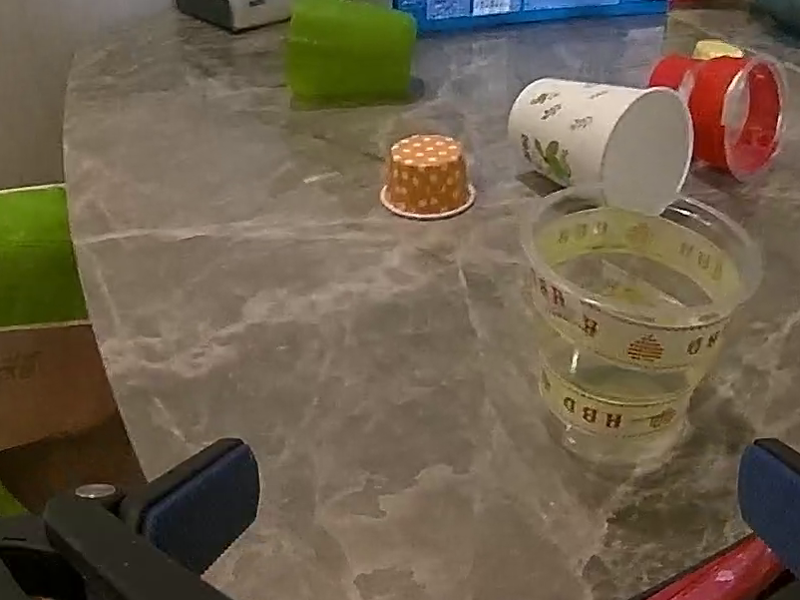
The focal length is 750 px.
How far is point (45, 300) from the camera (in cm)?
43.6
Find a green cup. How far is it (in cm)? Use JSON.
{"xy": [349, 51], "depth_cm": 48.0}
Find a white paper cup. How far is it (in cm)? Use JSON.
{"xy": [615, 141], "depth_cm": 34.2}
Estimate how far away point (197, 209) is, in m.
0.379
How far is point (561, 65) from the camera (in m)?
0.581
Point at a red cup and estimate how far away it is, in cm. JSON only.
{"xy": [732, 96], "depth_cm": 39.1}
